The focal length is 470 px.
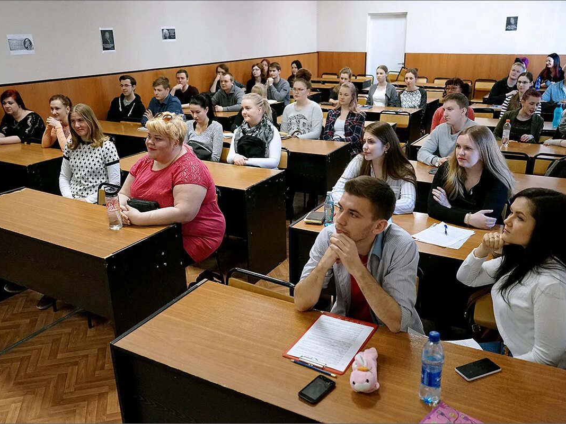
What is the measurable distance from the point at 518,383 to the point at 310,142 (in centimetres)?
392

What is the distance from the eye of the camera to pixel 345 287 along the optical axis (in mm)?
2026

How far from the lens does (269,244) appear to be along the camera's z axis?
159 inches

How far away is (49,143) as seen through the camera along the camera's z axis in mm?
5093

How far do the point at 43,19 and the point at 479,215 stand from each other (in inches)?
232

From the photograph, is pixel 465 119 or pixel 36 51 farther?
pixel 36 51

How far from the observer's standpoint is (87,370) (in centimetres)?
286

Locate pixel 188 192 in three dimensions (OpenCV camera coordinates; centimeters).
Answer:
(-57, -12, 288)

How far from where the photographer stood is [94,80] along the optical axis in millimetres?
6885

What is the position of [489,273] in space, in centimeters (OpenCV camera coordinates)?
(95, 29, 219)

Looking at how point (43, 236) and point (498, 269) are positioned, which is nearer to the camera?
point (498, 269)

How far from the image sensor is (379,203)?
185 cm

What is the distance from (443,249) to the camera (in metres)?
2.67

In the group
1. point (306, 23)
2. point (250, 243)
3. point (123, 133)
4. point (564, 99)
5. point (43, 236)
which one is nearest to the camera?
point (43, 236)

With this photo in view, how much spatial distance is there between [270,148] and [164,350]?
2784 millimetres

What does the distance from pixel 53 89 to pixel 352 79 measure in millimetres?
7118

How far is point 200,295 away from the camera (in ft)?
6.96

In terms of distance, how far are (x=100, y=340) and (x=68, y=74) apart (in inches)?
186

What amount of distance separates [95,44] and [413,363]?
22.3 feet

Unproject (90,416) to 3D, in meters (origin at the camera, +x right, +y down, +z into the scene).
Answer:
(-1.02, 1.08, 2.50)

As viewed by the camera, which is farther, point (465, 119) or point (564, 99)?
point (564, 99)

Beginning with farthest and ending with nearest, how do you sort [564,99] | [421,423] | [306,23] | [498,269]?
[306,23] > [564,99] > [498,269] > [421,423]

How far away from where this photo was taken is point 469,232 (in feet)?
9.45
